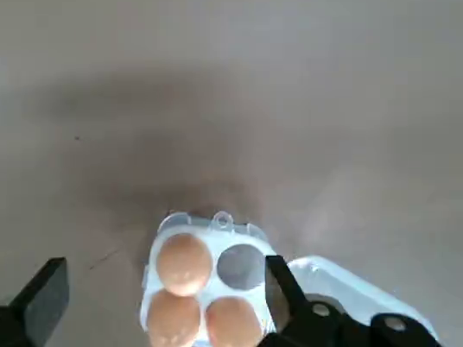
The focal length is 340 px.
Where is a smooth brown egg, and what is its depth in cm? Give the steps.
Position in the image: (231, 320)
Edges: (206, 321), (257, 321)
Span in the image = 257 - 206 = 51 px
Real span ~ 3.9 cm
Distance from the camera = focal length * real span / span in the image = 340 * 3.9 / 51 = 26.0 cm
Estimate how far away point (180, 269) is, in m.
0.238
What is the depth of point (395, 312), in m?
0.252
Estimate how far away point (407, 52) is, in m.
0.253
